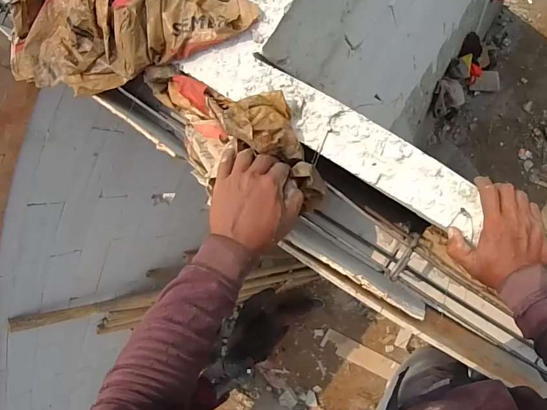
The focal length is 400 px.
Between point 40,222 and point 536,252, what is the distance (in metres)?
1.658

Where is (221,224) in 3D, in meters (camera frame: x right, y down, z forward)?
(-0.059, 0.021, 0.452)

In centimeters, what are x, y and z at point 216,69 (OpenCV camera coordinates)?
(-8.9, -19.8, 56.6)

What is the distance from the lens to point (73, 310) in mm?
1963

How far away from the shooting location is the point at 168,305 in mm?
395

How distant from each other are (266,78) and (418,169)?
239 mm

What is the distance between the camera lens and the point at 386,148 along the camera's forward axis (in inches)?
19.34

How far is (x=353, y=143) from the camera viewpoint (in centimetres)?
50.5

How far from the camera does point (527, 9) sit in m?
3.781

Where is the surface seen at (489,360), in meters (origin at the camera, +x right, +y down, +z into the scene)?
(0.311, 0.234, 0.498)

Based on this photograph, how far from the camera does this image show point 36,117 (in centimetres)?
117.1

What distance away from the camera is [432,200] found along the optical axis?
47.3 centimetres

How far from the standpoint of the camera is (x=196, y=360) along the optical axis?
0.379 meters

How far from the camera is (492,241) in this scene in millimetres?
414
